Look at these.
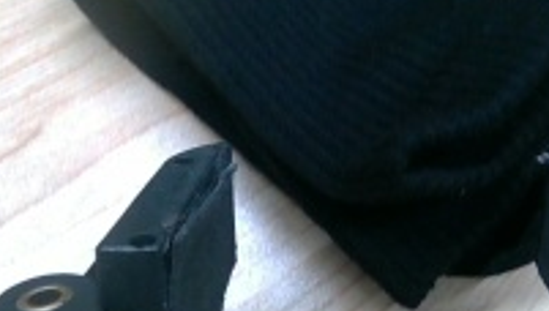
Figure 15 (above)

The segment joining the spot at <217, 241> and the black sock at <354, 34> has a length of 2.5 in.
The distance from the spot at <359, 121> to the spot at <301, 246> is 1.2 in.
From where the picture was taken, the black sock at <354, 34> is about 5.2 in away.
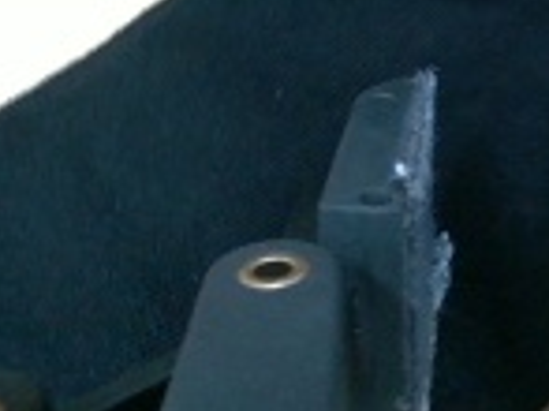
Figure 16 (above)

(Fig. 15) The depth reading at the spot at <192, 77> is 5.5 in.
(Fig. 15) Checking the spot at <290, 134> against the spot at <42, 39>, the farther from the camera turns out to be the spot at <42, 39>.
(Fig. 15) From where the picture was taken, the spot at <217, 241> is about 3.6 in away.
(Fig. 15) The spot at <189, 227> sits 3.1 in from the camera.
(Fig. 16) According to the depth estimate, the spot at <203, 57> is 4.6 in from the camera.
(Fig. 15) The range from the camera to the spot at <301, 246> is 5.0 in.
